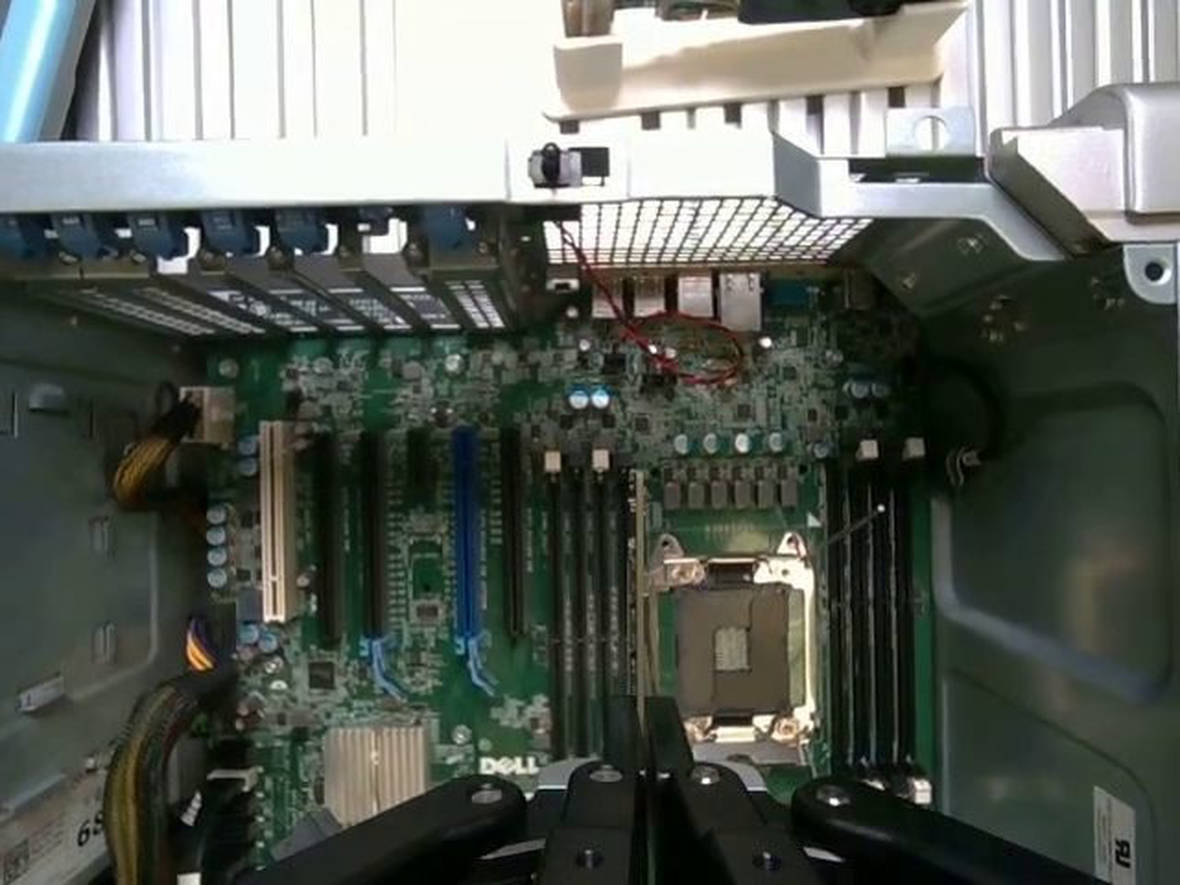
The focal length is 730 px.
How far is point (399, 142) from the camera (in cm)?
17.4
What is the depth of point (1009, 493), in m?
0.277
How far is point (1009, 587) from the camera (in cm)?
27.8
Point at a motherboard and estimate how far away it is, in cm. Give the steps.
Position in the image: (485, 535)
Edge pixels: (208, 594), (926, 516)
Apparent size = sqrt((926 - 208)^2 + (594 - 516)^2) = 722 px
Physical size ≈ 32.6 cm
Distance = focal length * physical size / apparent size = 730 * 32.6 / 722 = 33.0 cm
